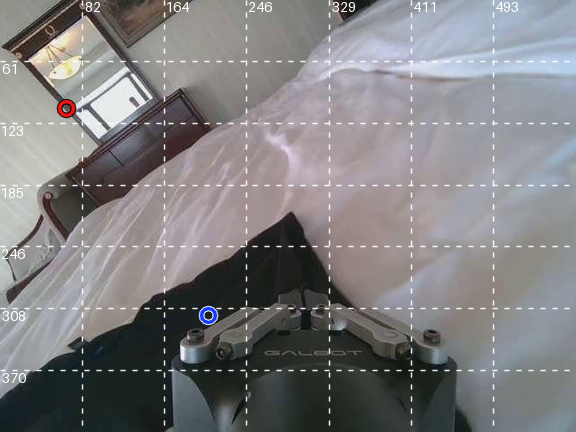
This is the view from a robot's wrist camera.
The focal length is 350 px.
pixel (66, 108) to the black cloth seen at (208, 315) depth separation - 2.58 m
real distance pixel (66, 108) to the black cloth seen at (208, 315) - 3.28 m
